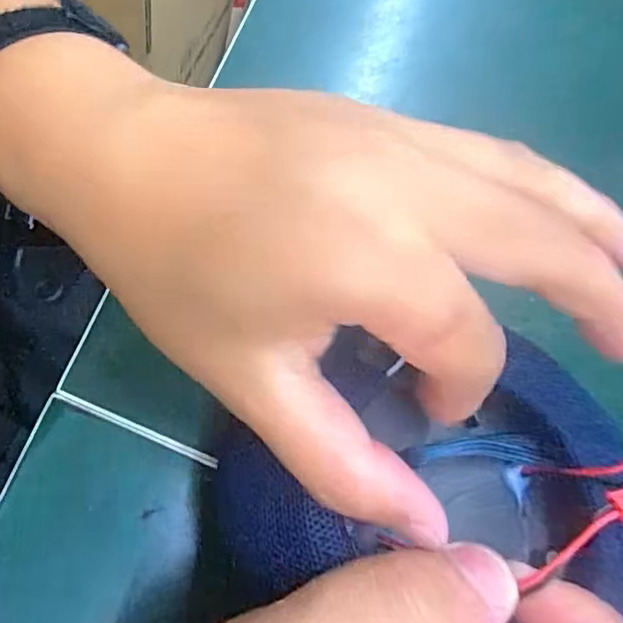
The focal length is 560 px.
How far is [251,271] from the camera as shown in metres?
0.131

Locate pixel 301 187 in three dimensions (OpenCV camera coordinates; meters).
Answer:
(-0.003, -0.030, 0.128)

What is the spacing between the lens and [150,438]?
0.260 metres

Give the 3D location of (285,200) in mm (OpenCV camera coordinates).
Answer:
(-7, -27, 129)

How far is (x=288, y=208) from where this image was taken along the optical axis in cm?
12.9

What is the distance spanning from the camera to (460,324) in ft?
0.461

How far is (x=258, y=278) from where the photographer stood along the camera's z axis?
13.1 centimetres

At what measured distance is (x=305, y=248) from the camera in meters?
0.128

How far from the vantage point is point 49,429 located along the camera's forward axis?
0.249 metres

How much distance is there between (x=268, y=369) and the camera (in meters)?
0.150

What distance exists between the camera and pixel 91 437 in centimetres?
25.3

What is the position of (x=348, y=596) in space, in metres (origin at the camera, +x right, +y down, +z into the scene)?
(0.005, 0.063, 0.157)
